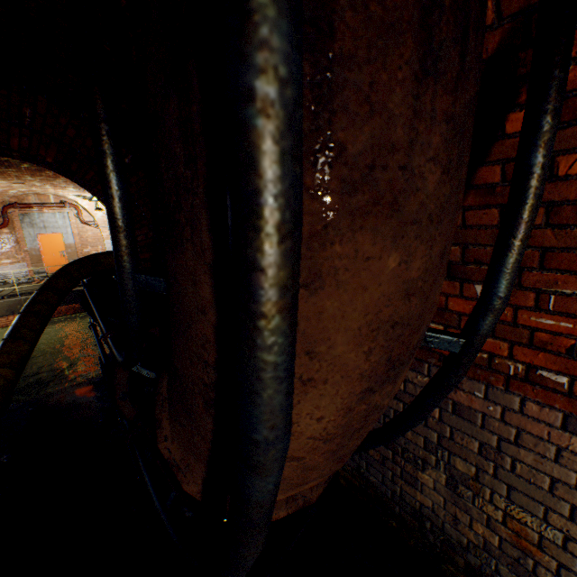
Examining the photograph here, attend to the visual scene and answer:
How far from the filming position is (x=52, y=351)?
14.3 meters

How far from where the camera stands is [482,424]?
1.61 m

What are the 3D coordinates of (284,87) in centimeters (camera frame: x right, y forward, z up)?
(0, 30, 21)

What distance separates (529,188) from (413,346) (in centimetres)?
65

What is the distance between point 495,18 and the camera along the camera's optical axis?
97 cm

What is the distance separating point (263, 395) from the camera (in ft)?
1.36

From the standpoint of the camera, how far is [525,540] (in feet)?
5.12

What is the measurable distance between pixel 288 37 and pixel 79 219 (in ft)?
64.9

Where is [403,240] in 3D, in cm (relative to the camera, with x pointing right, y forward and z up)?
(27, 68, 11)

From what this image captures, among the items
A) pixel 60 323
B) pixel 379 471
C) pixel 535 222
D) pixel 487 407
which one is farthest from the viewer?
pixel 60 323

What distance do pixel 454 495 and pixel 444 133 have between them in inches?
85.4

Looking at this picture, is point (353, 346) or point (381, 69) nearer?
point (381, 69)

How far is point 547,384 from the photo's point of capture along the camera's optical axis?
133cm

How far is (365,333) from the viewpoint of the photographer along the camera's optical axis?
73cm

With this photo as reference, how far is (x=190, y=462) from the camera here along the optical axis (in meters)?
1.28

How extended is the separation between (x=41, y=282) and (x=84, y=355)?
14.4ft

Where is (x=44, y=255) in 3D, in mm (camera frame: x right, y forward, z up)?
(-12871, 15227, 1737)

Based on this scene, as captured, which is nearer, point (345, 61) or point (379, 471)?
point (345, 61)

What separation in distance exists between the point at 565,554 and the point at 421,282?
1804 millimetres

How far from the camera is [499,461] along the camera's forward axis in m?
1.58

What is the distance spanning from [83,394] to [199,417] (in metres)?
6.26

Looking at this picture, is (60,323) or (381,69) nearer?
(381,69)

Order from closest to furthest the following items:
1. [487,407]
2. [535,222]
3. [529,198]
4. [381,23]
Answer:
[381,23], [529,198], [535,222], [487,407]
